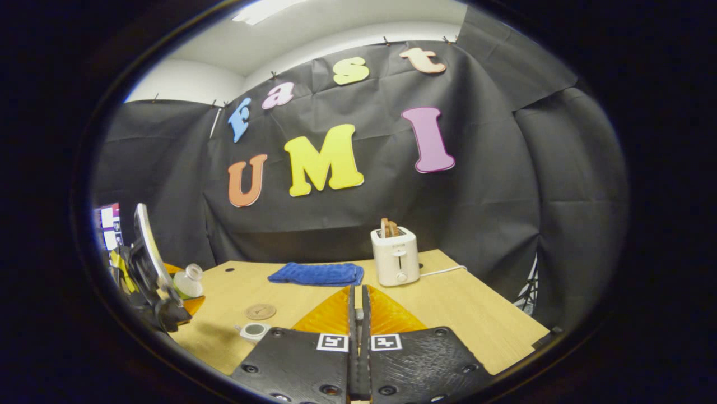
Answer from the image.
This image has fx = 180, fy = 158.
(1) I'm wondering whether the white toaster at <394, 248> is less wide than 20 cm. Return a boolean.
Solution: true
(2) Which of these two is further from the camera: the white toaster at <394, 248>, the blue cloth at <302, 274>?
Solution: the blue cloth
